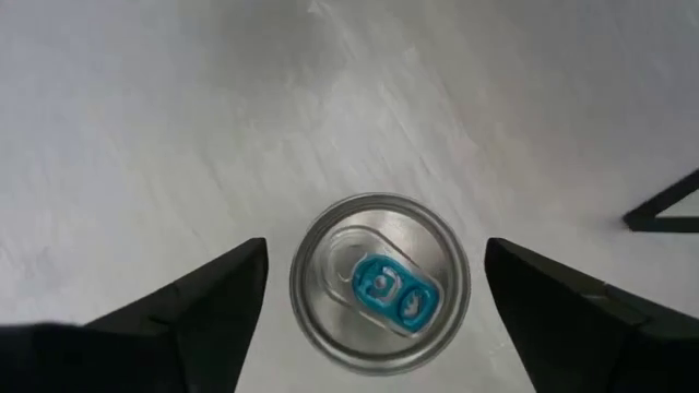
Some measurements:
the can_width: 12.0 centimeters
the can camera depth: 23.8 centimeters
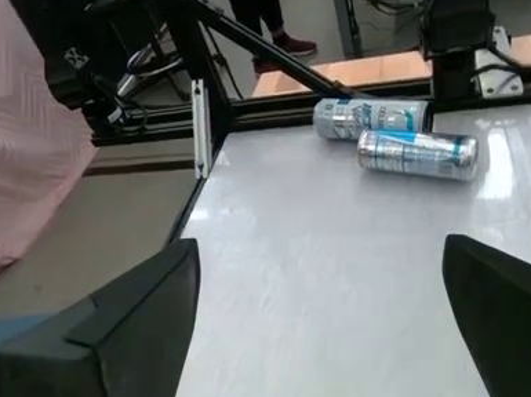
the can at (432,155) camera depth: 51.5 centimeters
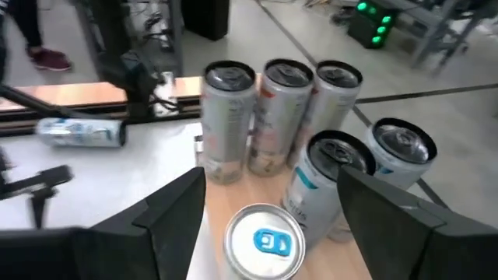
the blue-labelled can at (82,132) camera depth: 50.8 centimeters
